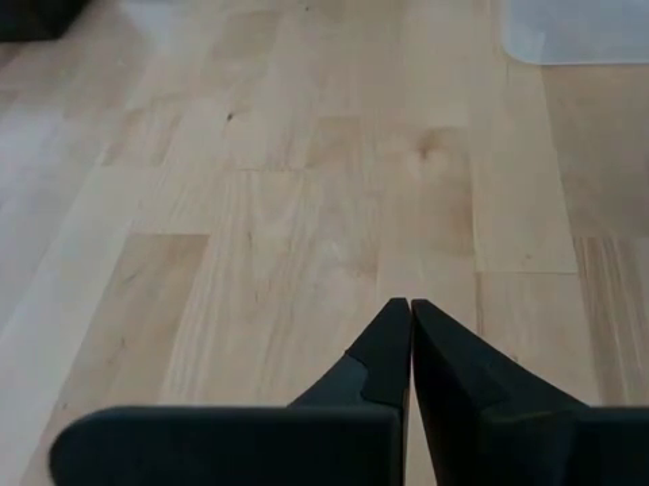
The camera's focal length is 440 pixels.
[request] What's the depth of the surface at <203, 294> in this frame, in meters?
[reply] The depth is 0.222 m.
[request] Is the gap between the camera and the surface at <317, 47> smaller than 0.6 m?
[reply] yes
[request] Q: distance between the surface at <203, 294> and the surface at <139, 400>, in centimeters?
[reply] About 5.4 cm apart.
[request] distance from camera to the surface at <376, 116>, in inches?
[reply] Maybe 10.6 in.
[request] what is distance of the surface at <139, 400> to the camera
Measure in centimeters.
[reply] It's about 19.8 cm away.
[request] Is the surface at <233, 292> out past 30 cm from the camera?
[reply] no
